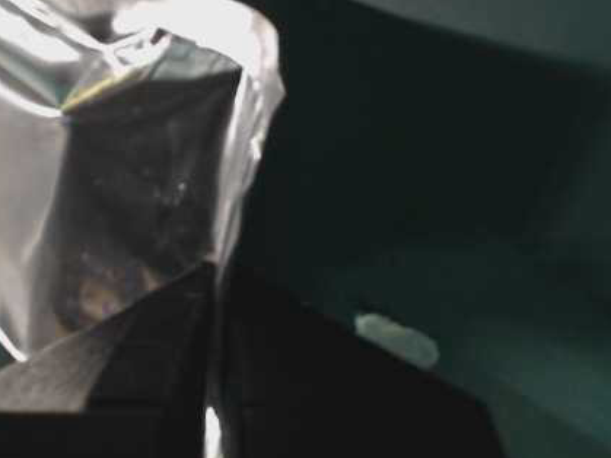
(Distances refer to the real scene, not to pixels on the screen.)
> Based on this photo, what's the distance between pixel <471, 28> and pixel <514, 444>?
I get 5.7 cm.
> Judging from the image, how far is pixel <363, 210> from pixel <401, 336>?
Just about 2.1 cm.
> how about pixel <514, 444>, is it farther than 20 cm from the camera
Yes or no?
No
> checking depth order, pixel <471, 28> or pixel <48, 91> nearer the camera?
Pixel <471, 28> is closest.
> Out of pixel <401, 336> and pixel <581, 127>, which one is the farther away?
It's pixel <401, 336>.
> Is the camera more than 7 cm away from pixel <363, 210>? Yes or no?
Yes
